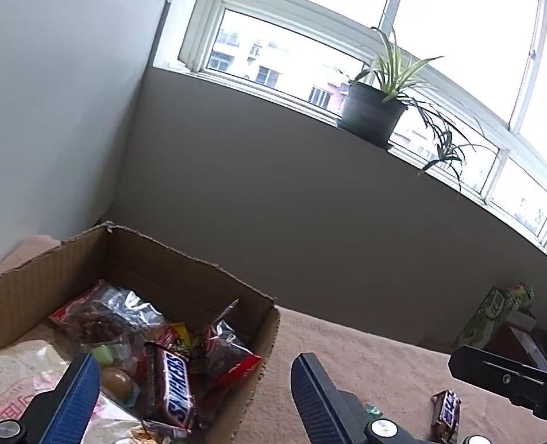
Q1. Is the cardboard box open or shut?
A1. Open

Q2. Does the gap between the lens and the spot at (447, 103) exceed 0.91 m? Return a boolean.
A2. True

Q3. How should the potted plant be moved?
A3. Hold the pot, keep it upright

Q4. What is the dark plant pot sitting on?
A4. The window ledge

